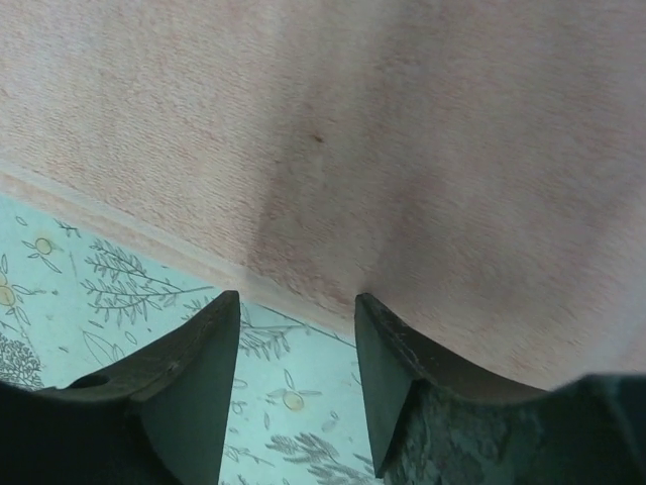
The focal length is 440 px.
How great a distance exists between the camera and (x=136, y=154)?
0.17 meters

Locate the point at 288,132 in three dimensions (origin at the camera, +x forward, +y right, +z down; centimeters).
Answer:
(15.2, -1.2, -3.8)

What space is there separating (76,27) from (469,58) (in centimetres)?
13.8

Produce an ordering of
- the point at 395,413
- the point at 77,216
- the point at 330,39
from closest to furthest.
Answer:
the point at 395,413
the point at 330,39
the point at 77,216

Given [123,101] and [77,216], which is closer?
[123,101]

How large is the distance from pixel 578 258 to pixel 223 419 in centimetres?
12.2

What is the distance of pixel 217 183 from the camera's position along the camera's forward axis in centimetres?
16.3

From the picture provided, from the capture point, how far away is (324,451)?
0.19 meters

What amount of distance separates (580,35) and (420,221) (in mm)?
69

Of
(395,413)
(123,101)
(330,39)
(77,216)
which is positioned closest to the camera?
(395,413)

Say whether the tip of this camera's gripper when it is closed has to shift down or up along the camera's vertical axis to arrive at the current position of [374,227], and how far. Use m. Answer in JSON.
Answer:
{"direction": "up", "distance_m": 0.024}

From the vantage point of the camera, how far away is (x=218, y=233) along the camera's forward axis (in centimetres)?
17.0

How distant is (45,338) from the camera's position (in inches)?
8.21

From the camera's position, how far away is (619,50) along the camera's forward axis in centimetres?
12.6

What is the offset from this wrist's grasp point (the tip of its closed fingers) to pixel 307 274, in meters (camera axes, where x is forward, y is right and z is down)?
(0.018, 0.003, -0.007)

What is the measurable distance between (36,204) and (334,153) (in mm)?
134

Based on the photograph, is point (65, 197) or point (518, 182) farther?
point (65, 197)

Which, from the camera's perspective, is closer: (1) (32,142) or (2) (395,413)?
(2) (395,413)

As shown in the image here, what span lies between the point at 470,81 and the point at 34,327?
22.1 cm

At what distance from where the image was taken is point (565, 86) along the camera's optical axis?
0.431ft

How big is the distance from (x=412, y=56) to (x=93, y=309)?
171mm

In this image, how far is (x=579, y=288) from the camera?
149 millimetres

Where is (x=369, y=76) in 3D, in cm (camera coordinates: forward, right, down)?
(14.1, 1.5, -5.3)

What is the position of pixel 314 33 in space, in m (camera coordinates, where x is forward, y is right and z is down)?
(0.140, -0.003, -0.067)

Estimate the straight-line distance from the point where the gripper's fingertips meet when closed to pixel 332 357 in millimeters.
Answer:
41

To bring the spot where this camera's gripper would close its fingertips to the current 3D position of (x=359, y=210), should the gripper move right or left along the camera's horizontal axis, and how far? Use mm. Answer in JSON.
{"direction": "right", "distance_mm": 22}

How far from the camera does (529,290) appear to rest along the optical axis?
0.15 meters
